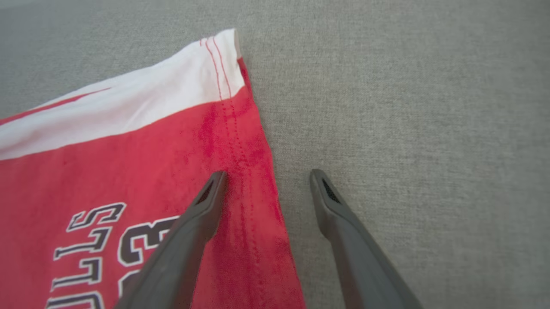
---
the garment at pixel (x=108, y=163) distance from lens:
11.8 centimetres
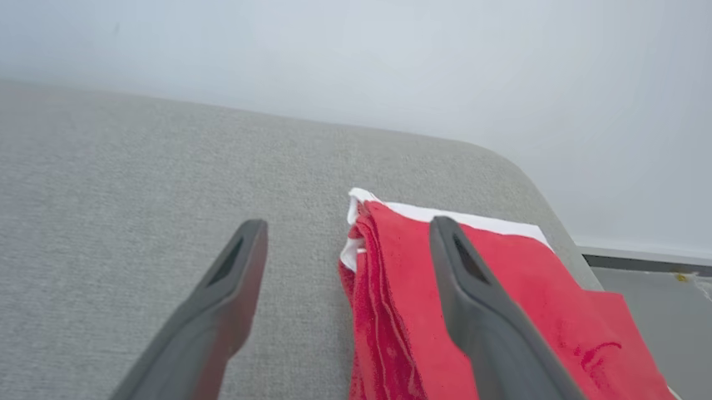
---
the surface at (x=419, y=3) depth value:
49.4 centimetres
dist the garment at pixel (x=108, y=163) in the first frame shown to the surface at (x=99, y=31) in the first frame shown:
13.8 centimetres
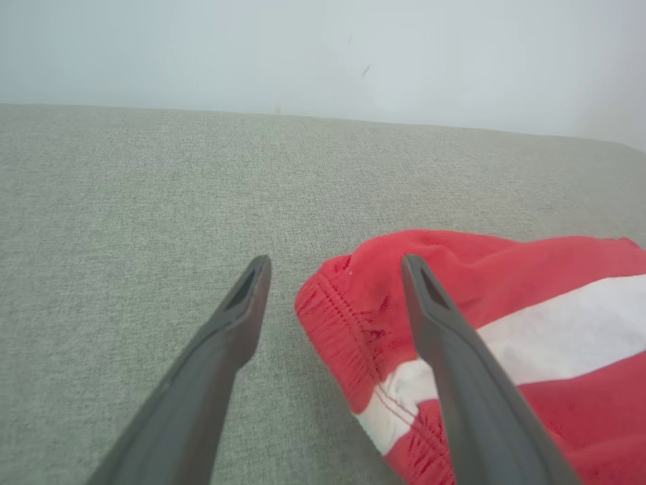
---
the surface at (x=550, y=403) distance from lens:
12.9 centimetres
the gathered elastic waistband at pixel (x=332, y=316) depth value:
11.1 centimetres
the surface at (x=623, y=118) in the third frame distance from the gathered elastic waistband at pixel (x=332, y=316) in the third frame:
84.2 centimetres
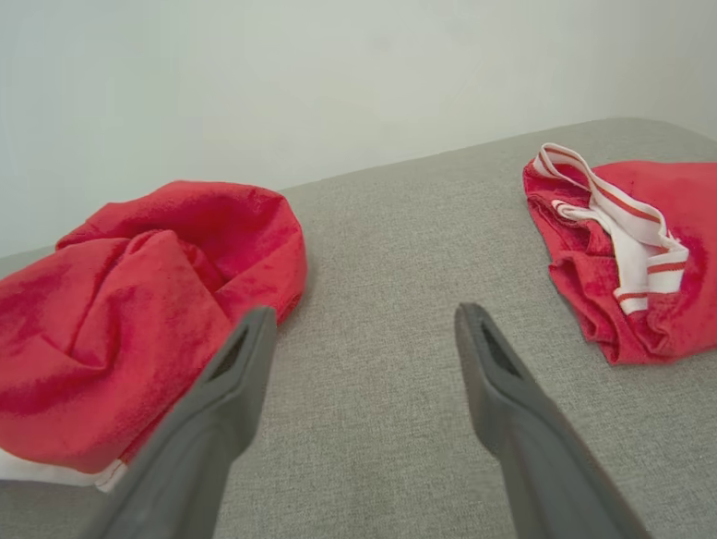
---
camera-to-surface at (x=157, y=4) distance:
57.7 centimetres
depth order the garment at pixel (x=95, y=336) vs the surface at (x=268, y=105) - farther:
The surface at (x=268, y=105)
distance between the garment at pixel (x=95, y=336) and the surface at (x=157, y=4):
53.2 centimetres
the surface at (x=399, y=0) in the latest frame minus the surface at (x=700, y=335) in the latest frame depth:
38.6 centimetres
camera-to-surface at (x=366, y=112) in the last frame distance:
64.0 centimetres
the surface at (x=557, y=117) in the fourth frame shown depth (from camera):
64.2 centimetres
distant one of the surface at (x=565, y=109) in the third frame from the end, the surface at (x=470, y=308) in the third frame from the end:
The surface at (x=565, y=109) in the third frame from the end
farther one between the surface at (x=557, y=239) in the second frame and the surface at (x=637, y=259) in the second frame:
The surface at (x=637, y=259) in the second frame
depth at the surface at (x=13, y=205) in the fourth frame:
69.8 centimetres
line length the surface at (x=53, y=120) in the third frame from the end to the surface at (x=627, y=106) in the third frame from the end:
71.0 centimetres
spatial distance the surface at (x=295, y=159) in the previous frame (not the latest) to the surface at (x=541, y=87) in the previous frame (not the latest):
52.4 centimetres
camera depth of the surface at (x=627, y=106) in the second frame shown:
59.7 centimetres
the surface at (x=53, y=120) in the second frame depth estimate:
32.3 centimetres
